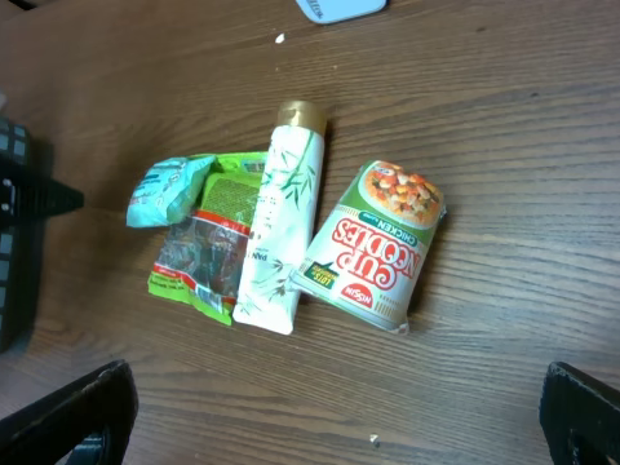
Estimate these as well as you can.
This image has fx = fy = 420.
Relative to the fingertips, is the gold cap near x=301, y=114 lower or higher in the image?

higher

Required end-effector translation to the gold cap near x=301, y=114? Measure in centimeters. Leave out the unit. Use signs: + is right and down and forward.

-3.3, -0.9, 31.6

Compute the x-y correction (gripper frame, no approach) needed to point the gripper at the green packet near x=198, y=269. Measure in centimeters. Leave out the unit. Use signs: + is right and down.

-13.9, 13.7

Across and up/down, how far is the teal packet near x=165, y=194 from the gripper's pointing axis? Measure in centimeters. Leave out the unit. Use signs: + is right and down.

-17.3, 7.1

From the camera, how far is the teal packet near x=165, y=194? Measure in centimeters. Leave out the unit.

42.1

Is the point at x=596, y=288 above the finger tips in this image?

yes

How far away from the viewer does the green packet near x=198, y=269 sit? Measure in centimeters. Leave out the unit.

41.7

